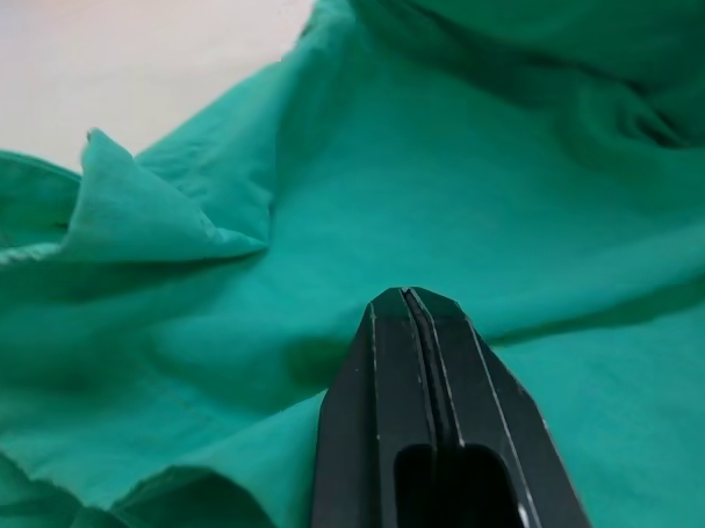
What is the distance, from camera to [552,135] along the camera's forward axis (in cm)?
15.4

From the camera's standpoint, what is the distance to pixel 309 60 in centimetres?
14.9

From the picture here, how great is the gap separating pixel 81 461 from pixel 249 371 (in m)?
0.034

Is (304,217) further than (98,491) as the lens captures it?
Yes

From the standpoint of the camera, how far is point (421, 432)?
0.188 ft

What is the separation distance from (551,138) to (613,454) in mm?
107

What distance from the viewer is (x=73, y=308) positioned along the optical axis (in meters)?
0.100

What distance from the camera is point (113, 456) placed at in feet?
0.277

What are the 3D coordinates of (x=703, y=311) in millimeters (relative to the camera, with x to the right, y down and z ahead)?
(79, 11, 101)

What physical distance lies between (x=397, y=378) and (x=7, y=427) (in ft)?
0.263

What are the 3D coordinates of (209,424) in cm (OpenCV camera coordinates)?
(-2.8, 3.1, 9.0)

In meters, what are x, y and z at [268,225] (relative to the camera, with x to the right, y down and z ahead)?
(-0.023, -0.010, 0.125)

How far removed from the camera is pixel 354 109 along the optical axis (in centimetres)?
15.8

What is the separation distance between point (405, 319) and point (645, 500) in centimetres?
5.2

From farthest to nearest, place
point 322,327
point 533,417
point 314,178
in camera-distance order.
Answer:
point 314,178
point 322,327
point 533,417

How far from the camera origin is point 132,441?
0.088 m

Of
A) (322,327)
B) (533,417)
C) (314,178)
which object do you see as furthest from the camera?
(314,178)

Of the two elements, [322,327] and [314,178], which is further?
[314,178]

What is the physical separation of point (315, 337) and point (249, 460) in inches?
1.30

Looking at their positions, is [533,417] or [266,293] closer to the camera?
[533,417]

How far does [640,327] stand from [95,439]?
0.116 meters

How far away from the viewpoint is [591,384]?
90mm

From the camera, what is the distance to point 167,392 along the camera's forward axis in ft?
0.309
